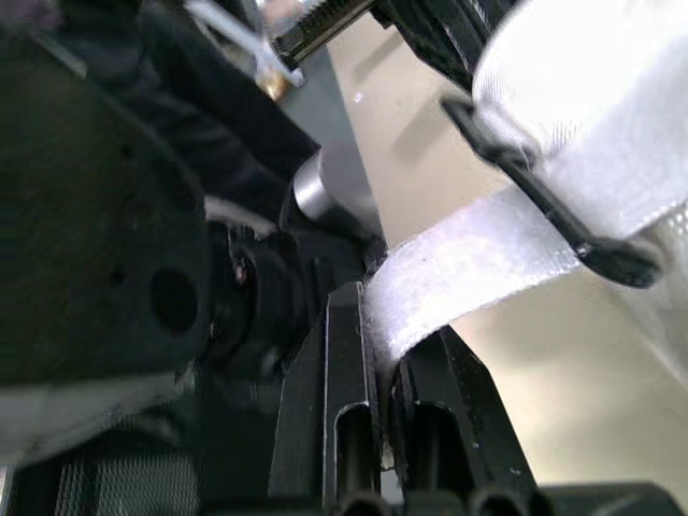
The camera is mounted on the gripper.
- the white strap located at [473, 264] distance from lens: 0.067 m
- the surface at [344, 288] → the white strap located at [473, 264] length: 0.025 m
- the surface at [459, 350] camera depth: 0.069 m
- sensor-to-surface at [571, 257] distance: 0.061 m
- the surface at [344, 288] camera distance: 0.080 m
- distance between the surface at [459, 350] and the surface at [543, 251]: 0.021 m
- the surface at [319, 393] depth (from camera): 0.065 m
